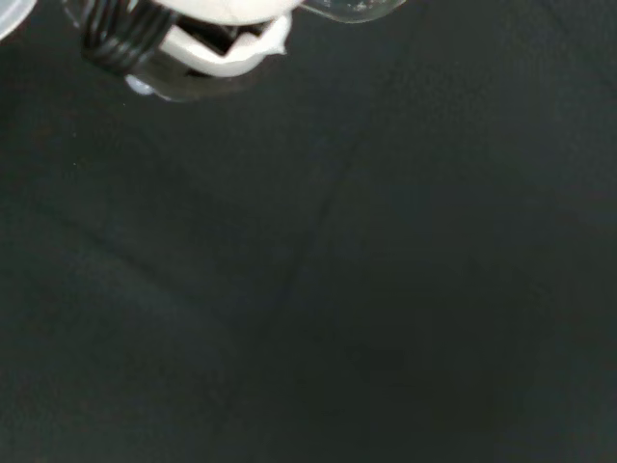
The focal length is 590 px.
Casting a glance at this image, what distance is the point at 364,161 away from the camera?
1.413 ft

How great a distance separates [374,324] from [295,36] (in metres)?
0.210

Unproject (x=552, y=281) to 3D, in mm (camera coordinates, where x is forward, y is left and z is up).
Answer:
(544, -221, -45)

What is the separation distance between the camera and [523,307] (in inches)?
20.44

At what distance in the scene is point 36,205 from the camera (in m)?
0.307

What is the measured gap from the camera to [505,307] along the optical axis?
50.5cm

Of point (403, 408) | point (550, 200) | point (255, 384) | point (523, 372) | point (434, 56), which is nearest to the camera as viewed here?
point (255, 384)

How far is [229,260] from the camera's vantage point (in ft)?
1.200

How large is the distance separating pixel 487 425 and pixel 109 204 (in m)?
0.345

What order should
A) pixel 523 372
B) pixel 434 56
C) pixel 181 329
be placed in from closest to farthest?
pixel 181 329 < pixel 434 56 < pixel 523 372

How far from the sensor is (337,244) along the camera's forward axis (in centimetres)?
41.3

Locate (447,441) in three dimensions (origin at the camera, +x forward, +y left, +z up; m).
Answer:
(0.457, -0.105, -0.161)

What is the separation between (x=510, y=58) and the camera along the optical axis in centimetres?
53.0

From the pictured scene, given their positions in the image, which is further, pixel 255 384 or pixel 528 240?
pixel 528 240

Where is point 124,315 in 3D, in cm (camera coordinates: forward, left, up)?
(32.9, 10.4, -4.6)

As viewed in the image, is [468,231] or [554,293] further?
[554,293]

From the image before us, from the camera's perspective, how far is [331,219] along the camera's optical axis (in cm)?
41.1

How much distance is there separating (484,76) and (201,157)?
277mm

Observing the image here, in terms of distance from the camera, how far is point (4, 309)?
0.974 ft

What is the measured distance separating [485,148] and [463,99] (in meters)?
0.046

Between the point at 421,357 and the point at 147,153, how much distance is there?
0.251 m
